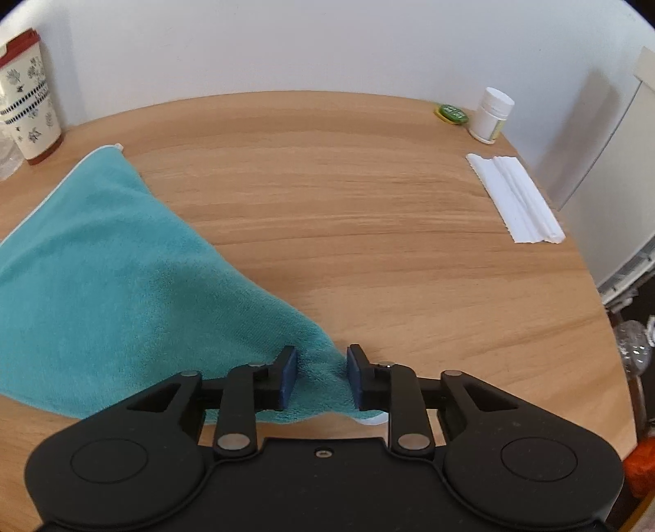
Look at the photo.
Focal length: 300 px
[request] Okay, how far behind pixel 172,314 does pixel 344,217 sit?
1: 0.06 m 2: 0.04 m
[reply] 1
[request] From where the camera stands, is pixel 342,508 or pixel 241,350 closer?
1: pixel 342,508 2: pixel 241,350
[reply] 1
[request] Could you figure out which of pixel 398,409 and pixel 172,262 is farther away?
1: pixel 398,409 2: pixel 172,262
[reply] 2
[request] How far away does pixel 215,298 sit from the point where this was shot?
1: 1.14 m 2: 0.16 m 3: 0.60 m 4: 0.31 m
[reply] 2
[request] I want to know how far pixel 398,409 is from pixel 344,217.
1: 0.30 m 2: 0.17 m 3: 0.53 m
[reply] 2
